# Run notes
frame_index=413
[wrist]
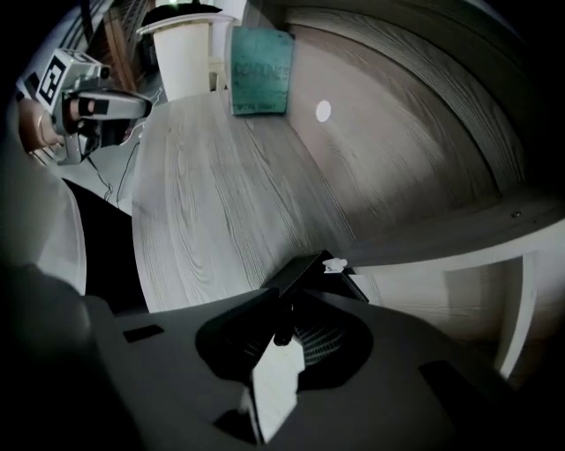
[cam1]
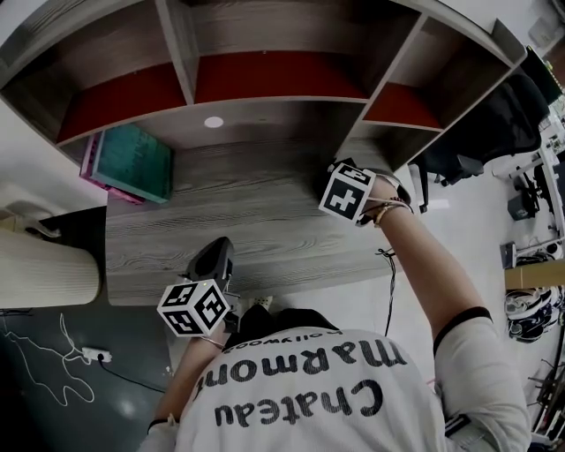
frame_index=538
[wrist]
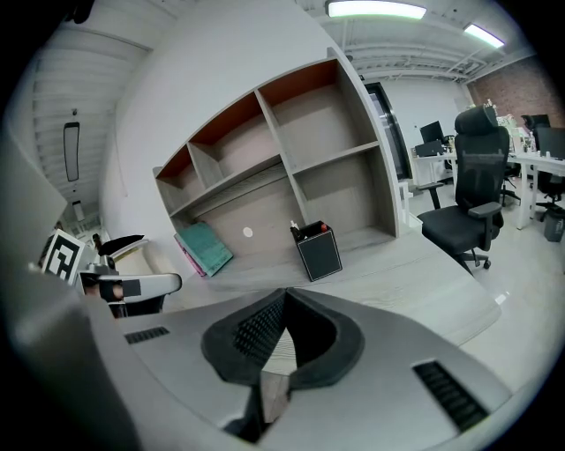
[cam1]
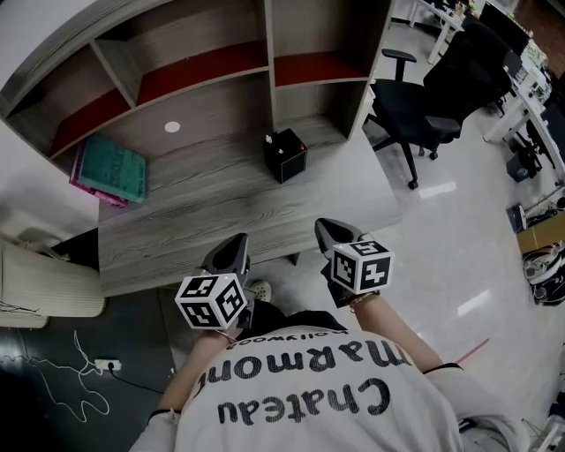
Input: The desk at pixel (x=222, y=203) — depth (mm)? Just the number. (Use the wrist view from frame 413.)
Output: 241
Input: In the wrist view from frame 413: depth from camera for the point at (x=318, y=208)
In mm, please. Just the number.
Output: 291
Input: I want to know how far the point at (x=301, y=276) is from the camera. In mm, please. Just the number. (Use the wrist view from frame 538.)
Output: 353
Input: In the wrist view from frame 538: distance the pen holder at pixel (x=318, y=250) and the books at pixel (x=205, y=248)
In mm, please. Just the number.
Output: 536
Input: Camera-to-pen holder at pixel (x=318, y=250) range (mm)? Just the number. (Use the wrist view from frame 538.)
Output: 292
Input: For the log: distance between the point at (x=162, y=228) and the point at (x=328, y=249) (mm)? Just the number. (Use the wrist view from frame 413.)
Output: 330
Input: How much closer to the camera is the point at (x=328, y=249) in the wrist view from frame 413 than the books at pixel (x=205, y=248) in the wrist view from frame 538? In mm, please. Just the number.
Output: 299
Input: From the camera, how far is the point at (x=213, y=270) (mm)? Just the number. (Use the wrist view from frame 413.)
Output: 204
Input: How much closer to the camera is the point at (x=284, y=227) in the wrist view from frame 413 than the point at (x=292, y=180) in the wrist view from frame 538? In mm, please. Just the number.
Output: 92
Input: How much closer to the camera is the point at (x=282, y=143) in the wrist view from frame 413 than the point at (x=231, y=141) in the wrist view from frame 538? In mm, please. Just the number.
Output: 146
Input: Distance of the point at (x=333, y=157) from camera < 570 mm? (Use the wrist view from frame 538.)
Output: yes
